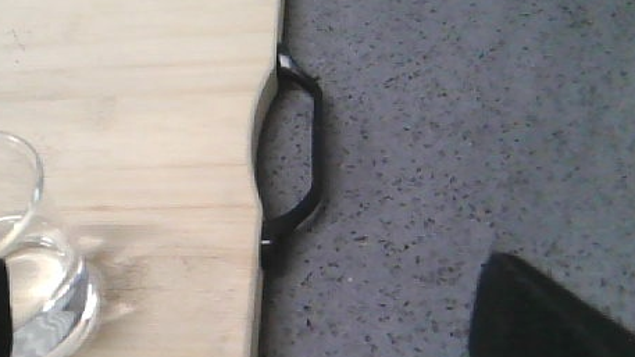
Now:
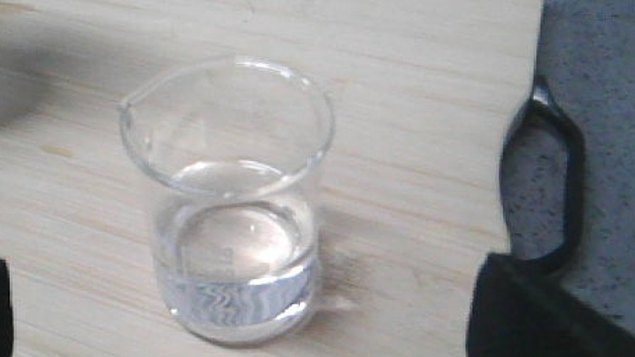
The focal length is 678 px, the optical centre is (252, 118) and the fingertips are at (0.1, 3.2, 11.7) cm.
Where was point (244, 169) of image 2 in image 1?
out of view
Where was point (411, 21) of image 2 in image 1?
[169, 21]
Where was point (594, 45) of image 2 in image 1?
out of view
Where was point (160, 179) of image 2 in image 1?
out of view
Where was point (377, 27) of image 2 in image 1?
[139, 35]
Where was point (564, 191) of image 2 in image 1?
[312, 142]
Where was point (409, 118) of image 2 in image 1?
[173, 118]
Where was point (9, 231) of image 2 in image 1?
out of view
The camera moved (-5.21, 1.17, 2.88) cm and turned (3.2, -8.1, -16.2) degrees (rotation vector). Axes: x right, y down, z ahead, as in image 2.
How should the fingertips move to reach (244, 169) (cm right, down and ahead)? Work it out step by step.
Match in image 1: out of view, so can't triangulate
Depth ≈ 18.0 cm
Right of the camera = (x - centre x) × depth / focal length = (244 - 252) × 18.0 / 678 = -0.2 cm
Down from the camera = (y - centre y) × depth / focal length = (169 - 118) × 18.0 / 678 = 1.4 cm
From the fingertips = (right, down, depth) - fingertips = (-0.2, 1.4, 18.0) - (0.1, 3.2, 11.7) = (-0.3, -1.8, 6.3) cm
Between the fingers? no
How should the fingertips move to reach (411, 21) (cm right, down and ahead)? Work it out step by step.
Match in image 1: (169, 21)
Lens distortion: small
With the camera's turn undone = (169, 21) rotated by (-3.2, 8.1, 16.2) degrees = (289, 54)
Shift in x = 289 - 411 = -122 px
Pixels from centre = 289 - 252 = 37 px
Depth = (focal length × move right - pixels from centre × move ahead) / shift = (678 × (-5.21) - 37 × 2.88) / (-122) = (-3532.38 - 106.56) / (-122) = -3638.94 / (-122) = 29.8 cm
Right of the camera = (x - centre x) × depth / focal length = (411 - 252) × 29.8 / 678 = 7.0 cm
Down from the camera = (y - centre y) × depth / focal length = (21 - 118) × 29.8 / 678 = -4.3 cm
From the fingertips = (right, down, depth) - fingertips = (7.0, -4.3, 29.8) - (0.1, 3.2, 11.7) = (6.9, -7.5, 18.1) cm
Between the fingers? no
